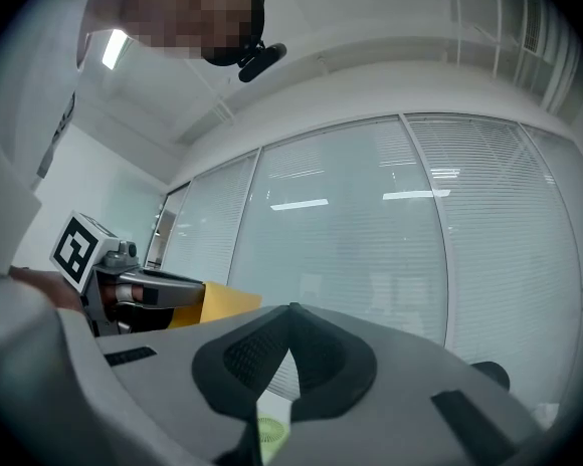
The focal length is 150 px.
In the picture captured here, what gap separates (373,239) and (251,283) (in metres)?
0.613

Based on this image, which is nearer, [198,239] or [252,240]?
[252,240]

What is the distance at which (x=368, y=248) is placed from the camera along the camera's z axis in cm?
57.8

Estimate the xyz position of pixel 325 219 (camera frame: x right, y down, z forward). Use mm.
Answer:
(159, -64, 704)

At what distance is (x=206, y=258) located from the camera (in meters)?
0.977

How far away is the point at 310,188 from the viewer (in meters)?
0.803

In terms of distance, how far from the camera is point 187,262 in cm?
106.9

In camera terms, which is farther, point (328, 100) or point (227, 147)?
point (227, 147)

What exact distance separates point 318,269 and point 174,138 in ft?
10.323

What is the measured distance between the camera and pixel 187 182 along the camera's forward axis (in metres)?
1.645

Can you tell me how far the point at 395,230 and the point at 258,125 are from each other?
1.545m

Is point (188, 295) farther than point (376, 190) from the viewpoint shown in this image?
No

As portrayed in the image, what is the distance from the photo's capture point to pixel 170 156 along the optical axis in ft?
6.924

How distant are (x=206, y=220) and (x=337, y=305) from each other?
3.646 ft

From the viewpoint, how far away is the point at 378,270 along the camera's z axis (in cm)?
53.4

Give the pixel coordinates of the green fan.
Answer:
(271, 436)

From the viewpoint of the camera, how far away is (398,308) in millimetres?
456

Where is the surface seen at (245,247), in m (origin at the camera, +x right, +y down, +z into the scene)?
(-0.262, 0.085, 0.849)
